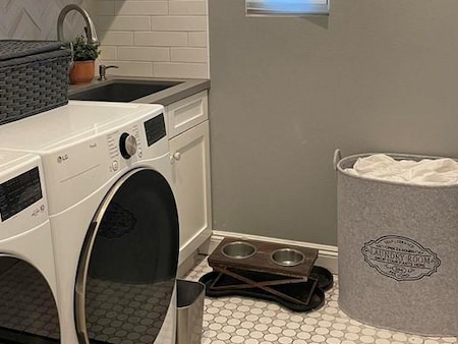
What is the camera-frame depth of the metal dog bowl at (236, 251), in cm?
287.3
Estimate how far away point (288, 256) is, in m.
2.803
